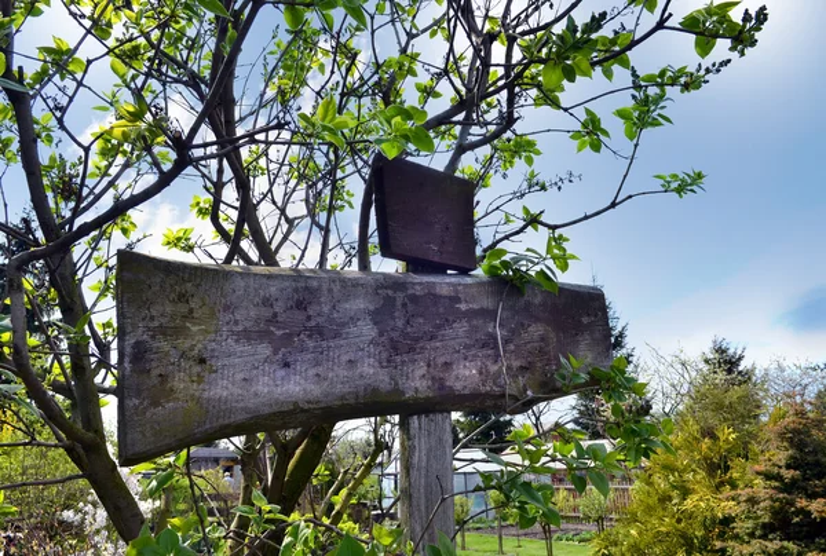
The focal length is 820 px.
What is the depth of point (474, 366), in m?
1.654
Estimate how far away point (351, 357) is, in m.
1.514
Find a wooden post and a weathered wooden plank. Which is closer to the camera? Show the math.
Wooden post: at (426, 476), depth ≈ 171.9 cm
Weathered wooden plank: at (328, 347), depth ≈ 149.4 cm
Depths: 149.4 < 171.9
Answer: weathered wooden plank
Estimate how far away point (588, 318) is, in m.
1.866
